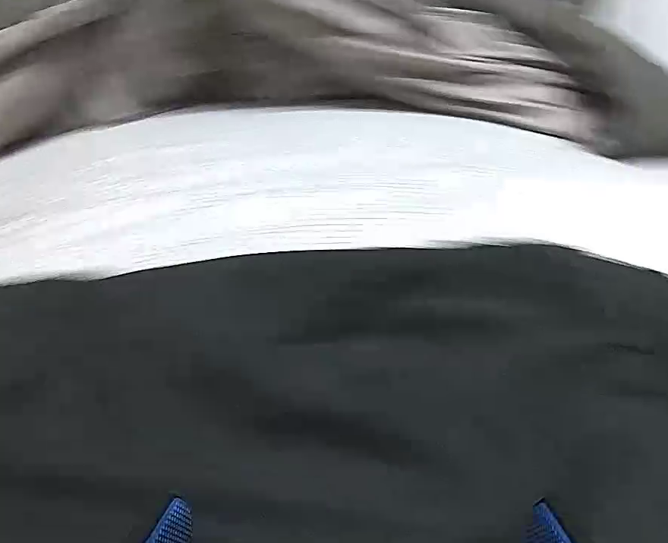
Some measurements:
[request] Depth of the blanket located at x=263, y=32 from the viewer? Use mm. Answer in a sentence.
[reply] The camera sees the blanket located at x=263, y=32 at a depth of 588 millimetres.
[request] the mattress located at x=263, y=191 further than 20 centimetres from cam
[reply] yes
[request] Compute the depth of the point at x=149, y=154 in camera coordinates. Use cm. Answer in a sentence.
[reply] From the lens, the point at x=149, y=154 is about 52.8 centimetres away.
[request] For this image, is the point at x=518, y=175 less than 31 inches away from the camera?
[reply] yes
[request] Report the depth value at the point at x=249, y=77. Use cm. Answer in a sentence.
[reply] From where the picture was taken, the point at x=249, y=77 is about 66.7 centimetres away.
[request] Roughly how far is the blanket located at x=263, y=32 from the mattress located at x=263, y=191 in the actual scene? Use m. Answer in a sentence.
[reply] The direct distance between the blanket located at x=263, y=32 and the mattress located at x=263, y=191 works out to 0.309 metres.
